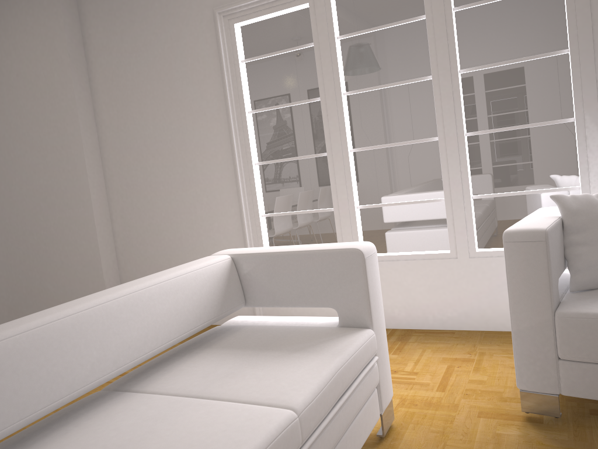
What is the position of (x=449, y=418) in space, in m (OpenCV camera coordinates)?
(0.69, 0.93, 2.36)

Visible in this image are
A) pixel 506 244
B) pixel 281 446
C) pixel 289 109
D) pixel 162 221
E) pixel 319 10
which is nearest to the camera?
pixel 281 446

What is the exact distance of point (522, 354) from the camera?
2238 mm

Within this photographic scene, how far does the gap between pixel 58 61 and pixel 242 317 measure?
3234 mm

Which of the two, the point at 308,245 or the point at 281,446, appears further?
the point at 308,245

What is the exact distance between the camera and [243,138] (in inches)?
159

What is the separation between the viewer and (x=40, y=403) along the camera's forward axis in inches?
57.2

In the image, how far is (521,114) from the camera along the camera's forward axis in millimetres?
3218

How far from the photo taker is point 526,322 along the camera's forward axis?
2.21m

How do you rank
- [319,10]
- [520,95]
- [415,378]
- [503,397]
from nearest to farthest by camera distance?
[503,397] → [415,378] → [520,95] → [319,10]

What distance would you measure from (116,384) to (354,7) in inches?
113

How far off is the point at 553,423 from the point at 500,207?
1.49 metres

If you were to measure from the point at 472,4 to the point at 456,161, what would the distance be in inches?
38.6

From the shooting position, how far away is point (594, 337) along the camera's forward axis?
6.73 ft

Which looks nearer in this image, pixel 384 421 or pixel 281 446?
pixel 281 446

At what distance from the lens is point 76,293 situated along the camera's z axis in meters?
4.83

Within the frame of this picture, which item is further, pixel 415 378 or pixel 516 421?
pixel 415 378

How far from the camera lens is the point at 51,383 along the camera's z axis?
150cm

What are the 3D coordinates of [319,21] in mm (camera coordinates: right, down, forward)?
(142, -1357, 3658)

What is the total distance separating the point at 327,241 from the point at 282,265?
1.60 metres

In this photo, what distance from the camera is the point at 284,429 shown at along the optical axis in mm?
1426

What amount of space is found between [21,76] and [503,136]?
4.21m

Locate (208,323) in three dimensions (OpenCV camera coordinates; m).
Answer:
(-0.38, 0.46, 2.16)
